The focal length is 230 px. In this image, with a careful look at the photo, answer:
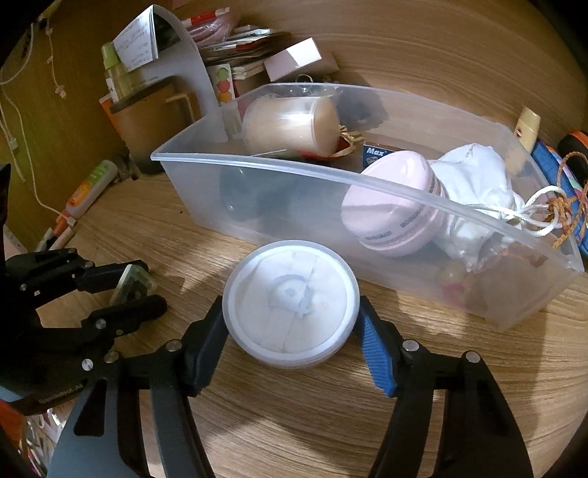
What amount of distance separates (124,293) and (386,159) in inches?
7.25

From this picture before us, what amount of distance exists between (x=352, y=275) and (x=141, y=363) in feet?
0.325

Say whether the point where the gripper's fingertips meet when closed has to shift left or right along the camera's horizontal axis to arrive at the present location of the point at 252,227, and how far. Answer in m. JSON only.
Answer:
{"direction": "left", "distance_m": 0.025}

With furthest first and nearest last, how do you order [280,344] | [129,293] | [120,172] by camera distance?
[120,172] > [129,293] > [280,344]

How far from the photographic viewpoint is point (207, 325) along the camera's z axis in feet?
0.287

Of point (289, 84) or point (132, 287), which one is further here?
point (289, 84)

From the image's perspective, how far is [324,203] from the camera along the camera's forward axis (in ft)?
0.310

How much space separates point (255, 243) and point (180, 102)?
0.203 m

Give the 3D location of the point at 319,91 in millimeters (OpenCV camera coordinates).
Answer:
(29, -152, 187)

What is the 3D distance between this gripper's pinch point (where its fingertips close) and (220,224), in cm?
7.9

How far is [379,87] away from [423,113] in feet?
0.431

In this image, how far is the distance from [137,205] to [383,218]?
25.2 centimetres

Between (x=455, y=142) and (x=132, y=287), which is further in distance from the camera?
(x=455, y=142)

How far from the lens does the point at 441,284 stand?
98 millimetres

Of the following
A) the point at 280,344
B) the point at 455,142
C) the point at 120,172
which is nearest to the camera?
the point at 280,344

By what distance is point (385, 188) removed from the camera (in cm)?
7.2

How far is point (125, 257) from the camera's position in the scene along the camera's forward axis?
0.169 m

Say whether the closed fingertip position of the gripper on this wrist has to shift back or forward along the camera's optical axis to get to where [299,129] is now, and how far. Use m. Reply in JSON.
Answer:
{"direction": "forward", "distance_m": 0.024}

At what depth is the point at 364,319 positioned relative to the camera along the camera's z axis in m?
0.093

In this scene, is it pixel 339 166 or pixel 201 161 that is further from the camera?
pixel 339 166

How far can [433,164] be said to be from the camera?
12.7cm

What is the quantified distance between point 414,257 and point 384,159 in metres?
0.061

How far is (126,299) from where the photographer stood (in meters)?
0.119

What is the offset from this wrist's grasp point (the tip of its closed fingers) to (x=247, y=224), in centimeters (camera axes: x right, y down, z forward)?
(-2.8, -4.9, 1.3)

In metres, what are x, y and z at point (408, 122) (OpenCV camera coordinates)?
(0.111, -0.114, 0.170)

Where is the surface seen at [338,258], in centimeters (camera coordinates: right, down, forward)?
(2.3, 0.7, 10.9)

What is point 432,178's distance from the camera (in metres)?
0.094
